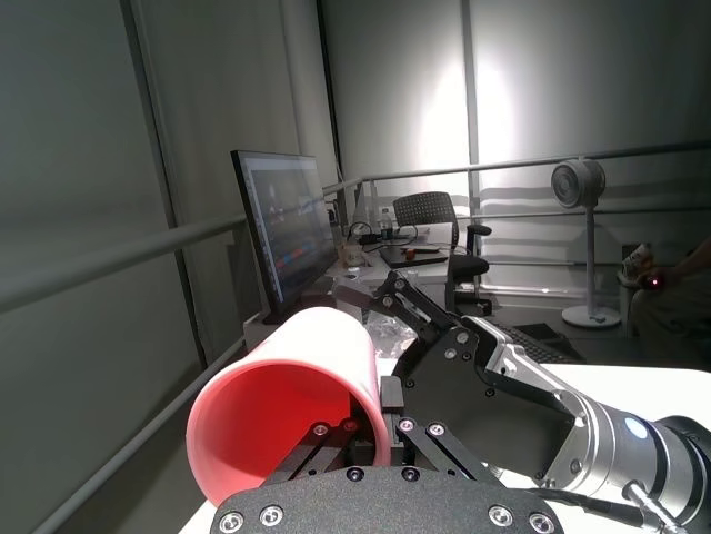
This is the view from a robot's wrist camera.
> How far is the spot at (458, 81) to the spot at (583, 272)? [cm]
151
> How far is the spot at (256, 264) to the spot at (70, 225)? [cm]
51
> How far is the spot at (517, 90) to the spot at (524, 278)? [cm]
125
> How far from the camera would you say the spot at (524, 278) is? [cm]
304
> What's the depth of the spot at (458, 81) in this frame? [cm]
282
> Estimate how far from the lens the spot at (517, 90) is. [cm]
273
